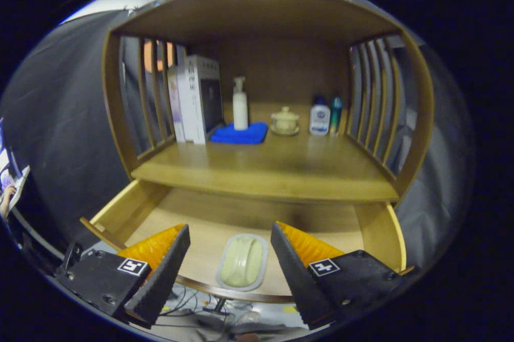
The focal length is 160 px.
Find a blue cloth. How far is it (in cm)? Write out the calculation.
Pixel: (251, 135)
Opposite edges: (212, 135), (266, 132)
Apparent span = sqrt((266 - 212)^2 + (135 - 132)^2) = 54 px
Physical span: about 14.7 cm
Depth = focal length * physical span / apparent span = 160 * 14.7 / 54 = 43.6 cm
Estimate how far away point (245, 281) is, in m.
0.188
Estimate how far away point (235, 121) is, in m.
0.495
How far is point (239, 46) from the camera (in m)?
0.393
